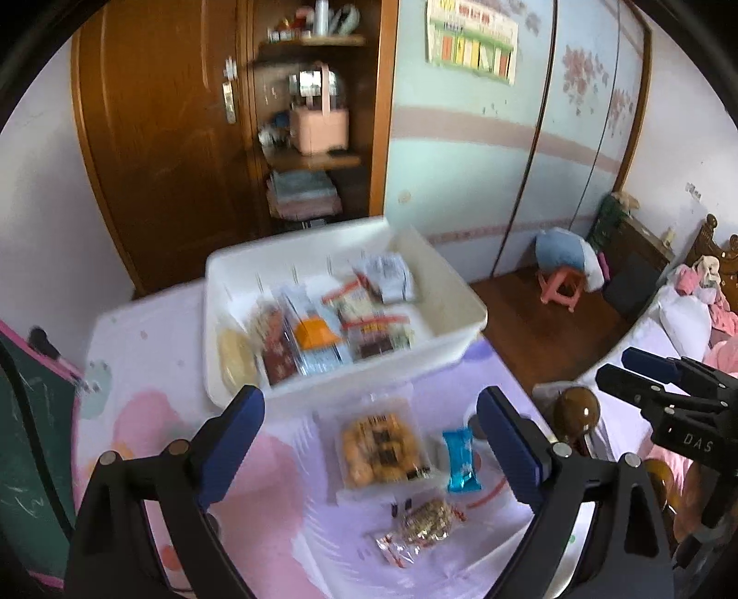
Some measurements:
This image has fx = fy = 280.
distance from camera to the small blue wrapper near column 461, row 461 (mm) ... 258
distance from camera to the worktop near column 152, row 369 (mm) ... 332
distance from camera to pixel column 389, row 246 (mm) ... 490
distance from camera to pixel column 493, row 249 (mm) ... 1379
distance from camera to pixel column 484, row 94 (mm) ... 719
